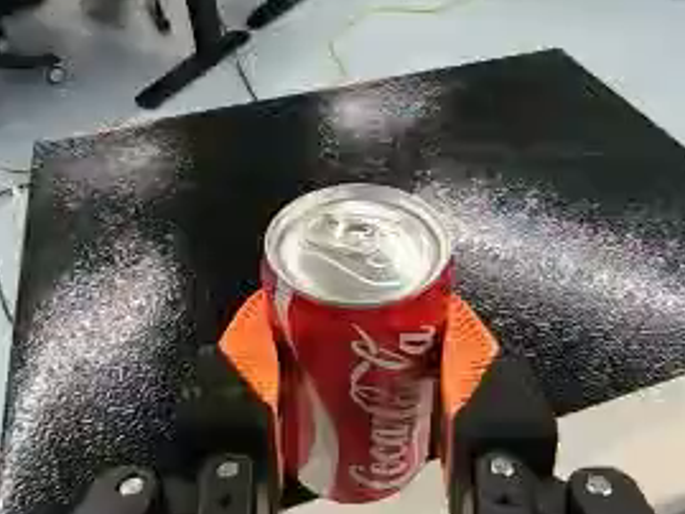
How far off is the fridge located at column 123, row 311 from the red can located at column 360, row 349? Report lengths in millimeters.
The distance is about 219mm.

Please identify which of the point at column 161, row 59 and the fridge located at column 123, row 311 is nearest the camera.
That's the fridge located at column 123, row 311.

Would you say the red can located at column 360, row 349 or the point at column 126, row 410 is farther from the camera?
My answer is the point at column 126, row 410.

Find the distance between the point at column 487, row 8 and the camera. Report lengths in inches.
Maybe 100.6in.

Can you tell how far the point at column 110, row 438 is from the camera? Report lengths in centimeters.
The camera is 29.4cm from the point at column 110, row 438.

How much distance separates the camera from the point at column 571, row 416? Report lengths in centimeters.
I'd estimate 29.1cm.

